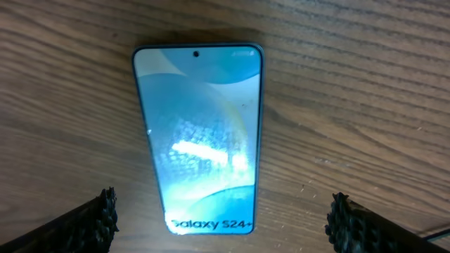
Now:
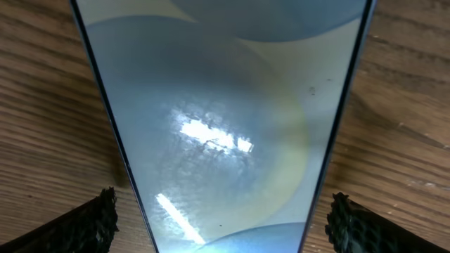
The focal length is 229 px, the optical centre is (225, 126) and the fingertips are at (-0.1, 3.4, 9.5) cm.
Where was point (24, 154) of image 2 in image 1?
[91, 143]
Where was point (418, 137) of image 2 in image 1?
[311, 131]
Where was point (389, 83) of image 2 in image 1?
[287, 102]
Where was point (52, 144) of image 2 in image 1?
[108, 137]
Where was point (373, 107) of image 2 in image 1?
[282, 114]
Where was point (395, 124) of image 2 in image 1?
[296, 124]
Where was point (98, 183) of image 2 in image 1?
[131, 161]
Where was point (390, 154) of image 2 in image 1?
[299, 142]
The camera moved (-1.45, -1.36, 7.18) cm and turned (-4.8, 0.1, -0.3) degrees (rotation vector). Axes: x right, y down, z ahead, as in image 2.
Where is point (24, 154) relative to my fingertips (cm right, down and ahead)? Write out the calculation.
Same point in image 1: (91, 143)
Lens distortion: small
Without the rotation = (91, 143) rotated by (4.8, -0.1, 0.3) degrees = (91, 123)
Shift in x = 91 − 24 = 67 px
Pixels from centre = 91 − 225 = -134 px
Depth = (focal length × move right − pixels from centre × move ahead) / shift = (229 × (-1.45) − (-134) × 7.18) / 67 = (-332.05 − (-962.12)) / 67 = 630.07 / 67 = 9.4 cm
Right of the camera = (x − centre x) × depth / focal length = (24 − 225) × 9.4 / 229 = -8.3 cm
Down from the camera = (y − centre y) × depth / focal length = (154 − 126) × 9.4 / 229 = 1.1 cm
From the fingertips = (right, down, depth) − fingertips = (-8.3, 1.1, 9.4) − (-0.1, 3.4, 9.5) = (-8.2, -2.3, -0.1) cm
Would closing now pinch that exact spot? no
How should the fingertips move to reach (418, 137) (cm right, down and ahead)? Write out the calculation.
Same point in image 1: (311, 131)
Lens distortion: small
Without the rotation = (311, 131) rotated by (4.8, -0.1, 0.3) degrees = (311, 112)
Shift in x = 311 − 418 = -107 px
Pixels from centre = 311 − 225 = 86 px
Depth = (focal length × move right − pixels from centre × move ahead) / shift = (229 × (-1.45) − 86 × 7.18) / (-107) = (-332.05 − 617.48) / (-107) = -949.53 / (-107) = 8.9 cm
Right of the camera = (x − centre x) × depth / focal length = (418 − 225) × 8.9 / 229 = 7.5 cm
Down from the camera = (y − centre y) × depth / focal length = (137 − 126) × 8.9 / 229 = 0.4 cm
From the fingertips = (right, down, depth) − fingertips = (7.5, 0.4, 8.9) − (-0.1, 3.4, 9.5) = (7.6, -3.0, -0.6) cm
Would closing now pinch that exact spot? no
